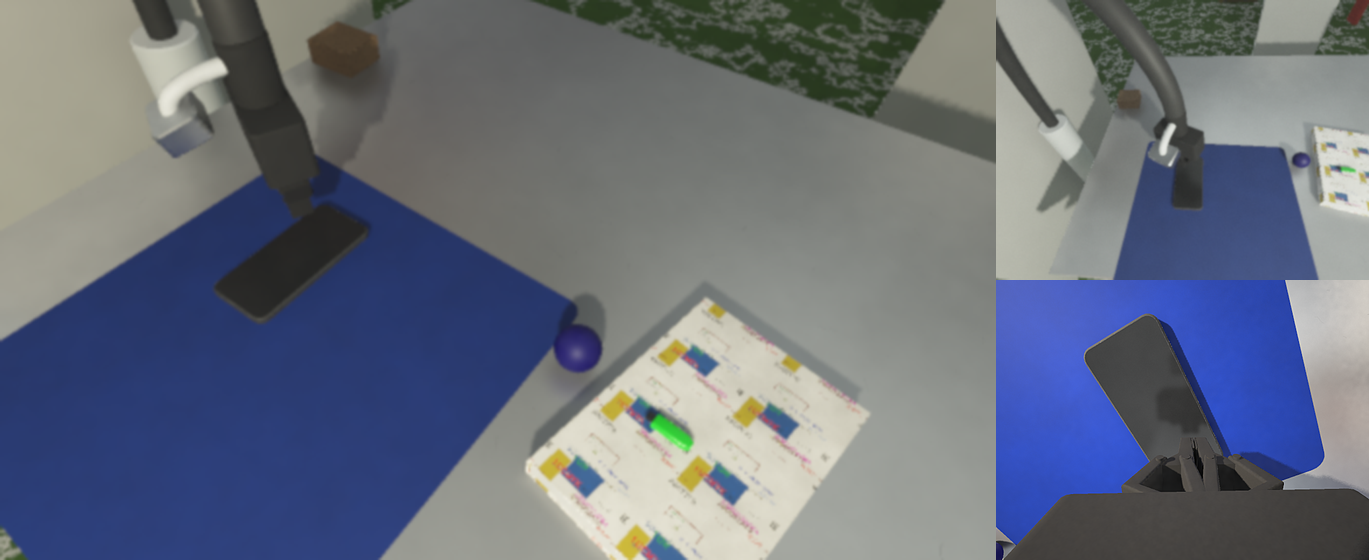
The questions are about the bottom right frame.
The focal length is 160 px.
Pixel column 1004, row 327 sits 13.8 centimetres from the camera.
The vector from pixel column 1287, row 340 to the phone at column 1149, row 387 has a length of 12.4 centimetres.
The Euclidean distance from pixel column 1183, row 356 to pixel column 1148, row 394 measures 4.5 centimetres.
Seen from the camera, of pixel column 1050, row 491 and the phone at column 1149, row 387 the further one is pixel column 1050, row 491.
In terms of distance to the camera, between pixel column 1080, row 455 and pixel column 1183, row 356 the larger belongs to pixel column 1080, row 455.
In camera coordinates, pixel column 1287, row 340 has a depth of 13.9 centimetres.
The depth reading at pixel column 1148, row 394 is 14.7 centimetres.
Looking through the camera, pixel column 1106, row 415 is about 16.2 centimetres away.
